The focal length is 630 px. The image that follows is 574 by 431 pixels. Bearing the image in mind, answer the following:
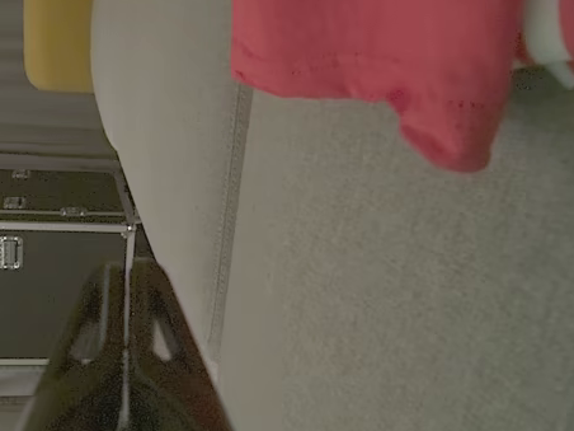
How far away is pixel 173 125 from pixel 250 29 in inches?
18.79

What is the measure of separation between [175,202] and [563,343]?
1.884 feet

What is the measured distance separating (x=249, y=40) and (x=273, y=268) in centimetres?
12.3

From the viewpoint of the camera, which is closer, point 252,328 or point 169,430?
point 169,430

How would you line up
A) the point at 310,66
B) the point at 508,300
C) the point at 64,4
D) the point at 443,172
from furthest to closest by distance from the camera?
the point at 64,4 → the point at 310,66 → the point at 443,172 → the point at 508,300

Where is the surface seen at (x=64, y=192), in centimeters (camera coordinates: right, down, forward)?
(-110.3, -12.0, 300.2)

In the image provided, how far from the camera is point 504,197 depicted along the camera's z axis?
7.06 inches

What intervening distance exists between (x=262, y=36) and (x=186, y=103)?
1.436ft

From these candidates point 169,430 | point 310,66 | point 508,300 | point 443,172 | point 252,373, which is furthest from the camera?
point 252,373

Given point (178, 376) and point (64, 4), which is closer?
point (178, 376)

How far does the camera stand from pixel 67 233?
261.8 cm

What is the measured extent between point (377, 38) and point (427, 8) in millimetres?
44

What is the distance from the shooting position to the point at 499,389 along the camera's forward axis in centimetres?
17.7

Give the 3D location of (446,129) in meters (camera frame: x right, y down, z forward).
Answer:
(0.035, -0.019, 0.156)

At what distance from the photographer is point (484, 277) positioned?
184mm

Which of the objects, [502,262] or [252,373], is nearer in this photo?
[502,262]

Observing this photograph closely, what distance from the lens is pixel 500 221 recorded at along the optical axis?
0.180m

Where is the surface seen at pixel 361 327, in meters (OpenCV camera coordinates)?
(0.025, 0.040, 0.238)

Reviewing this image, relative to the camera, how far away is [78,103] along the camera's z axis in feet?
11.506

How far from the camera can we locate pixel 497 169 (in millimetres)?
182

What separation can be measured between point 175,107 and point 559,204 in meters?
0.571

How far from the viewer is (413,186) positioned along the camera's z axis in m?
0.214

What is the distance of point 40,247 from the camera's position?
102.10 inches
